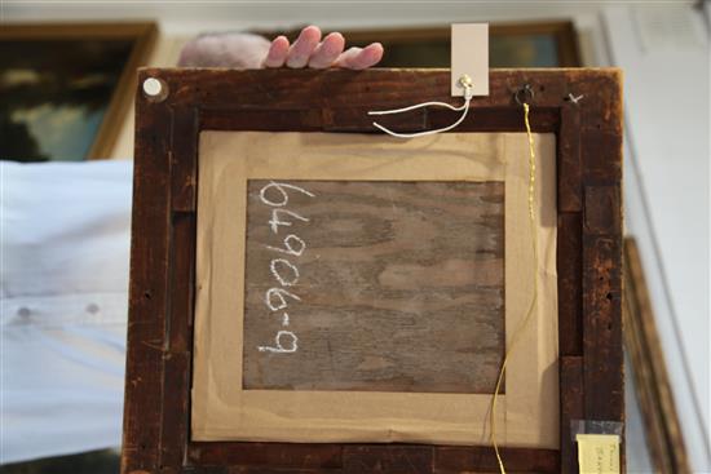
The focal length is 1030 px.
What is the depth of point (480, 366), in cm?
73.1
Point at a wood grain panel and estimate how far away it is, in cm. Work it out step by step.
Pixel: (375, 287)
Endpoints: (246, 292), (502, 282)
Size in the image = sqrt((502 - 246)^2 + (292 - 282)^2) = 256 px
Real size ≈ 18.4 cm
Depth = focal length * real size / size in the image = 1030 * 18.4 / 256 = 74.0 cm
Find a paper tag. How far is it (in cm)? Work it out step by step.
Pixel: (469, 57)
Endpoints: (469, 23), (472, 94)
Size in the image = sqrt((472 - 469)^2 + (94 - 23)^2) = 71 px
Real size ≈ 5.1 cm
Depth = focal length * real size / size in the image = 1030 * 5.1 / 71 = 74.0 cm
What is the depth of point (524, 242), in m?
0.738
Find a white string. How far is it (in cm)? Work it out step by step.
Pixel: (422, 106)
Endpoints: (375, 127), (468, 106)
Size in the image = sqrt((468 - 375)^2 + (127 - 106)^2) = 95 px
Real size ≈ 6.8 cm
Depth = focal length * real size / size in the image = 1030 * 6.8 / 95 = 73.7 cm
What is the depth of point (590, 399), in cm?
72.1
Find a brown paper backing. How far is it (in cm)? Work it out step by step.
Pixel: (372, 406)
Endpoints: (197, 279), (556, 305)
Size in the image = sqrt((556 - 197)^2 + (305 - 279)^2) = 360 px
Real size ≈ 25.8 cm
Depth = focal length * real size / size in the image = 1030 * 25.8 / 360 = 73.8 cm
